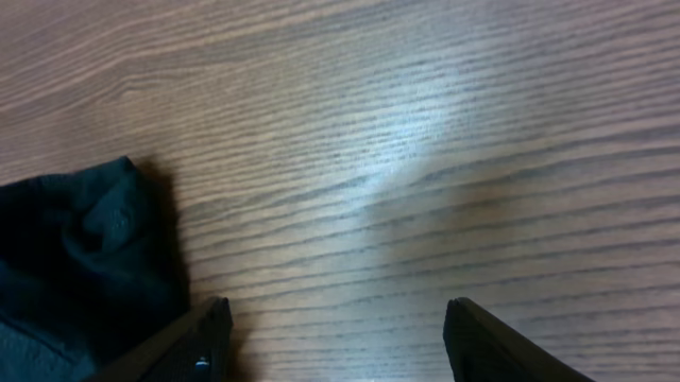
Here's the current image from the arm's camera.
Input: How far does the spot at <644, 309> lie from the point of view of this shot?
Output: The spot at <644, 309> sits about 16.0cm away.
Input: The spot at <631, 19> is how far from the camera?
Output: Maybe 15.1cm.
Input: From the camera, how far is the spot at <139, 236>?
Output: Maybe 21.4cm.
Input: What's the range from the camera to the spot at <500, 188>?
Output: Maybe 17.2cm.
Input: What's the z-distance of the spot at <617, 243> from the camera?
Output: The spot at <617, 243> sits about 16.0cm away.
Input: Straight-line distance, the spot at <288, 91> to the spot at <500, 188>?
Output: My estimate is 12.7cm.
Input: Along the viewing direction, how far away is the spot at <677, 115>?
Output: I'd estimate 14.9cm.
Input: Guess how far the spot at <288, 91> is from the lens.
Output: Estimated at 20.0cm.
